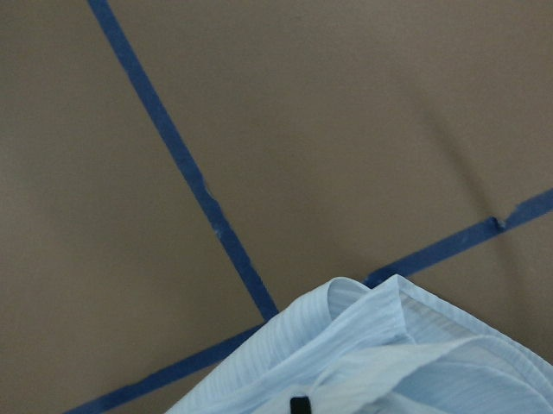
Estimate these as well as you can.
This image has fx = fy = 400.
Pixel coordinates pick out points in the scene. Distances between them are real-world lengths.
The straight-line distance between the spot at (39, 206) and the spot at (435, 294) is twenty-two centimetres.
The spot at (3, 294) and the spot at (435, 294) differ in depth, and the closer of them is the spot at (435, 294).
Between the spot at (94, 392) and the spot at (386, 194), the greater distance from the camera belongs to the spot at (94, 392).
The distance from the camera to the spot at (422, 314) is twenty centimetres.
The distance of the spot at (3, 294) from the spot at (386, 194) is about twenty-three centimetres.
